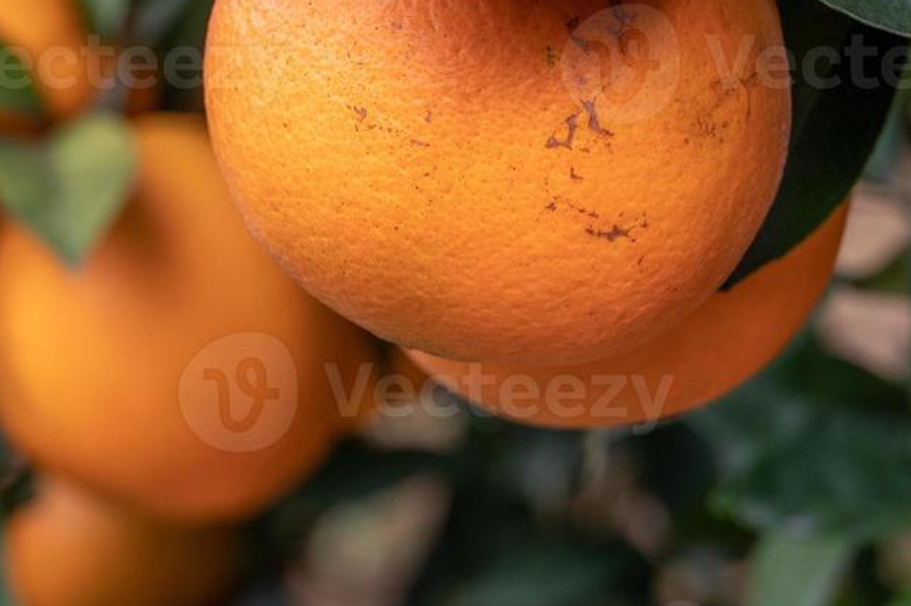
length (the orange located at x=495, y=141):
8.1 centimeters
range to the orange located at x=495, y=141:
40.0 centimeters
